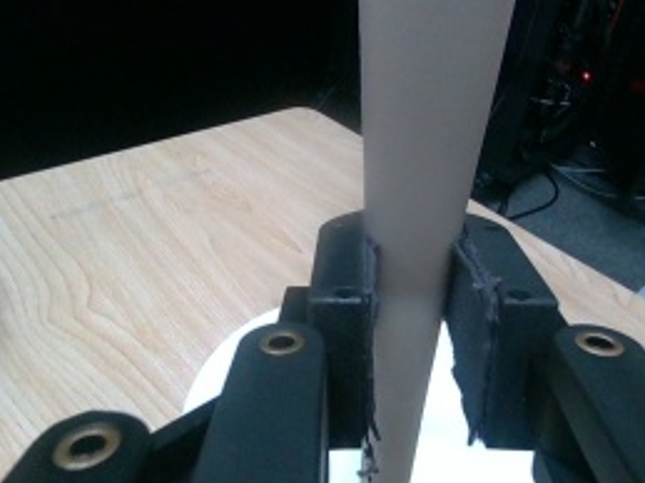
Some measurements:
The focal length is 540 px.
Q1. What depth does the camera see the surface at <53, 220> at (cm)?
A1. 46.0 centimetres

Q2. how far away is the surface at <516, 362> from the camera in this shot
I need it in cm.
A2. 7.5 centimetres

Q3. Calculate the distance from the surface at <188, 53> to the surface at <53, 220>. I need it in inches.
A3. 45.6 inches

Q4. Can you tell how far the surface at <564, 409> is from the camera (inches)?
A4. 2.5 inches

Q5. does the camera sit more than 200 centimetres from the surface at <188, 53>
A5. no

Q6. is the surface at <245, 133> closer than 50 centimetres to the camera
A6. no

